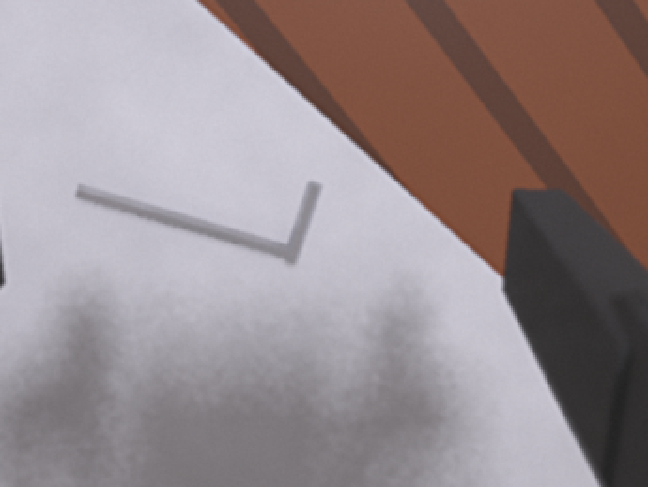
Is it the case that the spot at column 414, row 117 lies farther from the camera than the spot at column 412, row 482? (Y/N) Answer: N
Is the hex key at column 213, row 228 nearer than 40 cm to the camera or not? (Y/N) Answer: Y
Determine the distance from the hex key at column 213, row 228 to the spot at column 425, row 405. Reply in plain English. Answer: Going straight from the hex key at column 213, row 228 to the spot at column 425, row 405 covers 9.4 cm.
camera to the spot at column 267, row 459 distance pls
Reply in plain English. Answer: The camera sees the spot at column 267, row 459 at a depth of 27.5 cm.
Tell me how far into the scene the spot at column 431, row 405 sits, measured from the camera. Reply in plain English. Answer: The spot at column 431, row 405 is at a depth of 26.7 cm.
